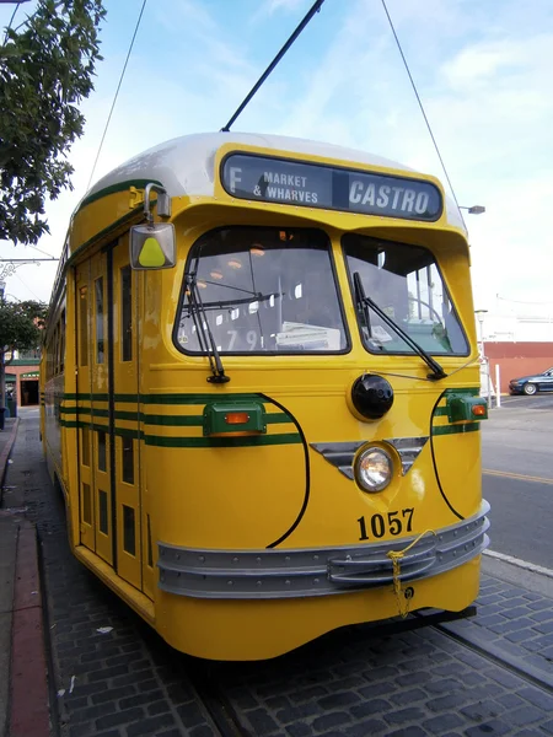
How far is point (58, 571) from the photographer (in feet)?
19.0

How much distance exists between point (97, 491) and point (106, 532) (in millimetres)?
321

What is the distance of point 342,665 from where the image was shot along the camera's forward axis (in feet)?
12.0

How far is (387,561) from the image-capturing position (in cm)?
311

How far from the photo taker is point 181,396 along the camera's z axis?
10.2 ft

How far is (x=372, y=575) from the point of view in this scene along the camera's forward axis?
3100 mm

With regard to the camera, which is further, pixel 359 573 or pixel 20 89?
pixel 20 89

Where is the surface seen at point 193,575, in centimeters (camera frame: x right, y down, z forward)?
(-42, 104, 303)

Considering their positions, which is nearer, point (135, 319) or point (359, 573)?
point (359, 573)

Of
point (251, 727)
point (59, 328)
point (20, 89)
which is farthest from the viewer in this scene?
point (59, 328)

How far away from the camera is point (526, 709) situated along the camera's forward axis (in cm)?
314

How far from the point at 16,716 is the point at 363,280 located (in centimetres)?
304

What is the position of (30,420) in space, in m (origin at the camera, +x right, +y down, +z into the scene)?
(-12.73, 2.70, 31.30)

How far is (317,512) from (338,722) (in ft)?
3.48

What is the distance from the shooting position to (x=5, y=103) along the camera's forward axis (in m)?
5.17

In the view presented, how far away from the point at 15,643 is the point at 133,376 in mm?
1986

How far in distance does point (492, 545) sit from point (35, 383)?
50685 millimetres

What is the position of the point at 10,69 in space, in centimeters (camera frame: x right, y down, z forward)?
(-229, -257, 521)

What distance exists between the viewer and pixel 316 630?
3.10 m

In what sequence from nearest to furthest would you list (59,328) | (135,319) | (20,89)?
(135,319)
(20,89)
(59,328)

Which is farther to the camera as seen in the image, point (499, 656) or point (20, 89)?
point (20, 89)

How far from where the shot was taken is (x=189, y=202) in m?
3.14

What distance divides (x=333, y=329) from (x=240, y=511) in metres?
1.13
